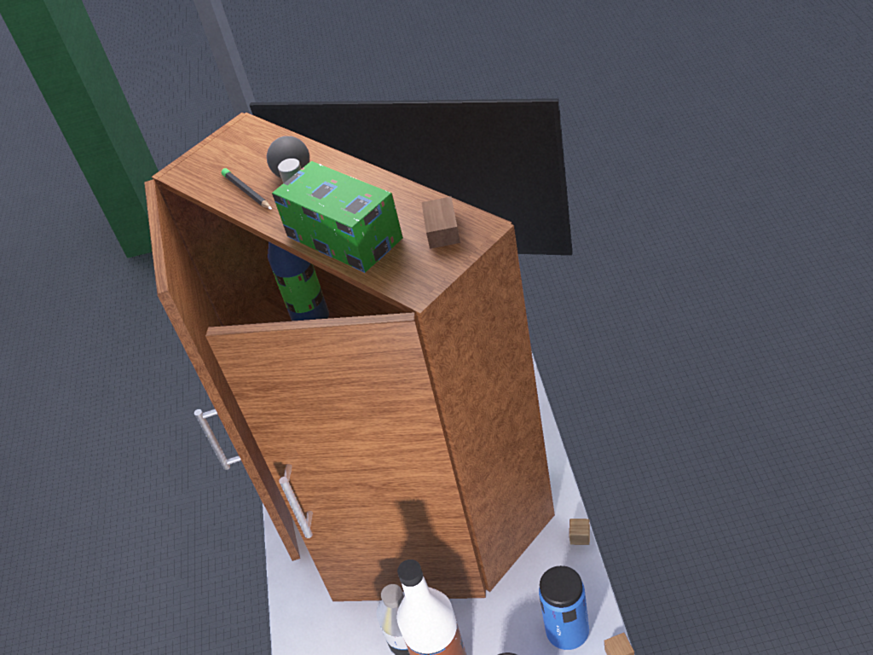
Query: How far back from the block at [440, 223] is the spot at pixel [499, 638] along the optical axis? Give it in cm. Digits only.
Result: 32
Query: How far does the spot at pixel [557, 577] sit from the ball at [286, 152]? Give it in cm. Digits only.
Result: 69
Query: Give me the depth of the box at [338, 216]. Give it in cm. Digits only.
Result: 114
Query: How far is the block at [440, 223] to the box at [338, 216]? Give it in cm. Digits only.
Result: 12
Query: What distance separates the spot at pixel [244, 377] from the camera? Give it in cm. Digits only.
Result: 120
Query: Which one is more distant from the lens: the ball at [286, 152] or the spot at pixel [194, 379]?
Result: spot at pixel [194, 379]
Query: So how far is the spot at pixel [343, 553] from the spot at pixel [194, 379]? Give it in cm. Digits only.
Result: 175
